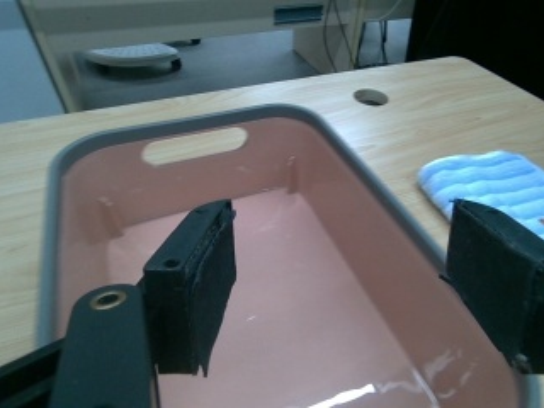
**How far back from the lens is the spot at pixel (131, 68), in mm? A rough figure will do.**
1849 mm

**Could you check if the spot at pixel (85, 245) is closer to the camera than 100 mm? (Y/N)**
N

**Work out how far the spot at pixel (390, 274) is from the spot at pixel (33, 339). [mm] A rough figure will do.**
241 mm

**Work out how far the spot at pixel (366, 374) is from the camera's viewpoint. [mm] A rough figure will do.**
232 mm

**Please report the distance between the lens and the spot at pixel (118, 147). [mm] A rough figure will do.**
283 mm

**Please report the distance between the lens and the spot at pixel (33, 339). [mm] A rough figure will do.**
257 mm

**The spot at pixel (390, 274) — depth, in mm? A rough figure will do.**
239 mm

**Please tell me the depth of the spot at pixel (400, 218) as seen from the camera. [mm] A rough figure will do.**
219 mm

